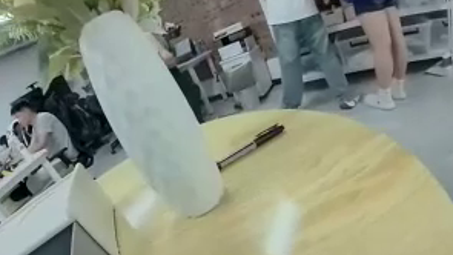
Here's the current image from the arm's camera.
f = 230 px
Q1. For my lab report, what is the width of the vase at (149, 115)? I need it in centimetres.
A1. 6.9 centimetres

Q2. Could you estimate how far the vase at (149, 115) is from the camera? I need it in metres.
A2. 0.178 metres

